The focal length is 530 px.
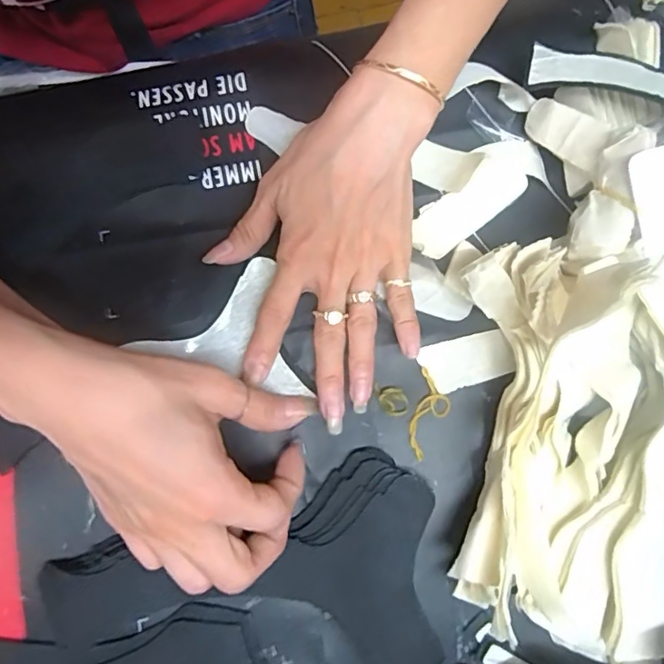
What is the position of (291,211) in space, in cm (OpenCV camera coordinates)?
(-2.1, -6.9, 28.1)

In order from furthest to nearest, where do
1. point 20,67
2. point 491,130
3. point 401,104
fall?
point 20,67, point 491,130, point 401,104

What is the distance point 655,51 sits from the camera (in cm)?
27.4

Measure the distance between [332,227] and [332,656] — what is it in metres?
0.223

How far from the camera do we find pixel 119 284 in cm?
31.9

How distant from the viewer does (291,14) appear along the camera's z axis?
43.5 cm

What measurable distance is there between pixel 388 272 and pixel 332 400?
0.076 metres

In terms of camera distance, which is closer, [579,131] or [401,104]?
[401,104]

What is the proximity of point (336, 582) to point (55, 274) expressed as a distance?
23.2 cm

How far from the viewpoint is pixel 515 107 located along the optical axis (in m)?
0.296

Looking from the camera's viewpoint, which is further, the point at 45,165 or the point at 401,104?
the point at 45,165

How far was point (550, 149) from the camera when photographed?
11.17 inches

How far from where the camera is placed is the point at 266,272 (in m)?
0.307

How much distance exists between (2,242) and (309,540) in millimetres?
243

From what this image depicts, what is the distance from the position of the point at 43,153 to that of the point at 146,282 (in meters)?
0.102

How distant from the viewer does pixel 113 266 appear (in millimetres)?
319

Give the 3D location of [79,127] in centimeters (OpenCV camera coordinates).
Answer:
(-15.4, -12.9, 31.8)

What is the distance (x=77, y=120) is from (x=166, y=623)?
0.291 m

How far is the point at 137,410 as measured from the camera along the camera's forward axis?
0.780 feet

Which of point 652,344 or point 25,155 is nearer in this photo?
point 652,344

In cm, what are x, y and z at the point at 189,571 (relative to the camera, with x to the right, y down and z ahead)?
(-6.5, 10.7, 26.8)

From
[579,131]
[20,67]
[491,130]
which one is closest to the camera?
[579,131]

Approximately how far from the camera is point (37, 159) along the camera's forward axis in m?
0.320
